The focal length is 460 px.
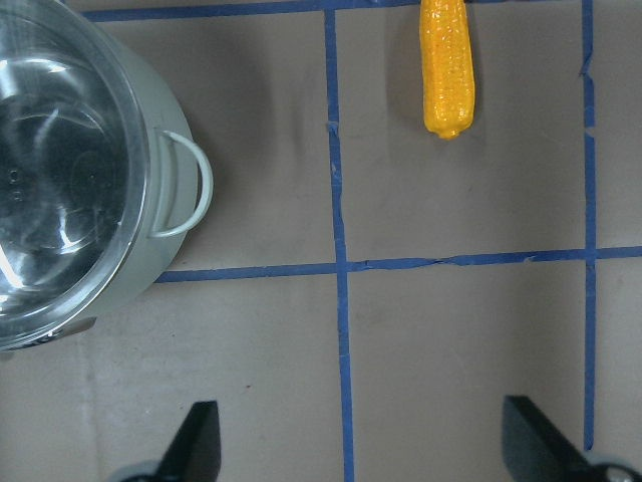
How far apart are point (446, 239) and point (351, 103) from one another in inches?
6.03

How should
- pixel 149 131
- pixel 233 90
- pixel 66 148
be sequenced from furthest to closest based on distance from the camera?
pixel 233 90, pixel 66 148, pixel 149 131

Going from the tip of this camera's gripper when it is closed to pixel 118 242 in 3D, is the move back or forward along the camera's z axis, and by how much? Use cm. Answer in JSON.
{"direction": "forward", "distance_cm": 14.2}

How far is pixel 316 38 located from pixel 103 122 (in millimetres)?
197

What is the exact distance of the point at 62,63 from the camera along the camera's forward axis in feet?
1.14

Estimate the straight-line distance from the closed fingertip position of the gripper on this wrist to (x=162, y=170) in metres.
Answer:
0.21

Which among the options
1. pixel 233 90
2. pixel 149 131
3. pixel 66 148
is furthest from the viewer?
pixel 233 90

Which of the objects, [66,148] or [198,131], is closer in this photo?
[66,148]

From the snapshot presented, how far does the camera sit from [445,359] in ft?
1.46

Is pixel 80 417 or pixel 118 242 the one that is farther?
pixel 80 417

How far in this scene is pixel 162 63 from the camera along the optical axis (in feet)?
1.37

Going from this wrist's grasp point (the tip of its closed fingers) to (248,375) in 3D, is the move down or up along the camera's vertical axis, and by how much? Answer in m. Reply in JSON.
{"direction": "down", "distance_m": 0.071}

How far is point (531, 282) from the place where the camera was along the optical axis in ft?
1.44

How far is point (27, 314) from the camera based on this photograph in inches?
12.17

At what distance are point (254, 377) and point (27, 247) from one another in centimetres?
22.6

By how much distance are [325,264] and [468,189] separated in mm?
151

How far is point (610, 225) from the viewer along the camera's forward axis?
436 mm

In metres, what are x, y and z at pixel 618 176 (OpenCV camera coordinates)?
(0.273, -0.058, 0.433)

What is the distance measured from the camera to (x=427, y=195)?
0.43m

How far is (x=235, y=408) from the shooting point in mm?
444

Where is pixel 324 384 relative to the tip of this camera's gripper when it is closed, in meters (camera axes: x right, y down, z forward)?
(-0.013, 0.080, 0.284)

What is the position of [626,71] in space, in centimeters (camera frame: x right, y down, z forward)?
(27.6, -15.3, 42.5)

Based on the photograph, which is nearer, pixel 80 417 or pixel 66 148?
pixel 66 148

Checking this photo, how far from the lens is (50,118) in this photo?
1.241 ft

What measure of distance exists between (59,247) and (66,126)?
0.330 feet

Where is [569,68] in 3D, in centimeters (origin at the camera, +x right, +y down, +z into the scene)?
(22.2, -15.5, 42.4)

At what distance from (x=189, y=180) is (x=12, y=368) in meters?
0.27
